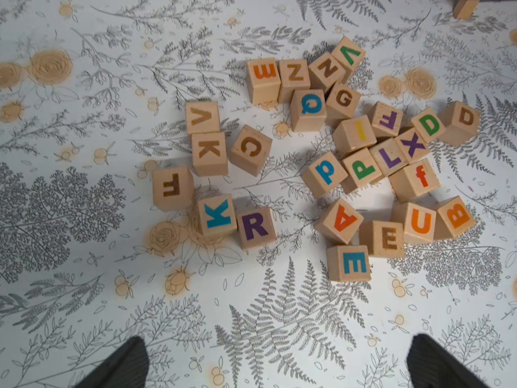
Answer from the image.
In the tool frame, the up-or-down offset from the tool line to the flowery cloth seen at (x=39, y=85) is 56 mm up.
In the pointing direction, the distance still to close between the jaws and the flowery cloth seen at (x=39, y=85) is 224 mm.
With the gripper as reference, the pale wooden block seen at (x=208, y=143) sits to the left.
